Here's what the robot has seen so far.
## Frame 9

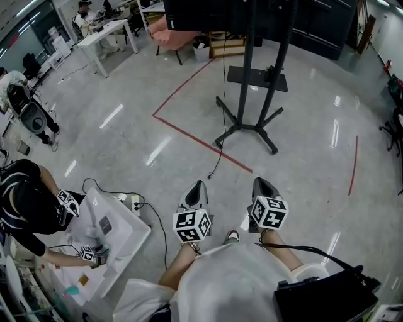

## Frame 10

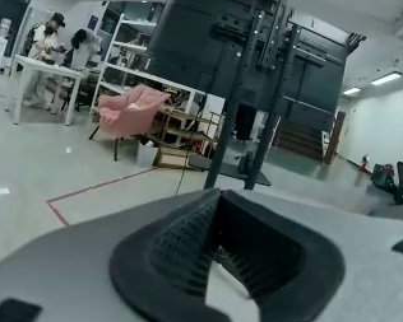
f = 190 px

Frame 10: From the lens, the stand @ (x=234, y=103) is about 2.9 feet away.
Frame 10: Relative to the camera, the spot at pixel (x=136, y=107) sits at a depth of 7.8 feet.
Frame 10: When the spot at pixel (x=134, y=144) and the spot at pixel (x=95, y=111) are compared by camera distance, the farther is the spot at pixel (x=95, y=111).
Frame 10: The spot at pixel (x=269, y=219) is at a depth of 0.3 feet.
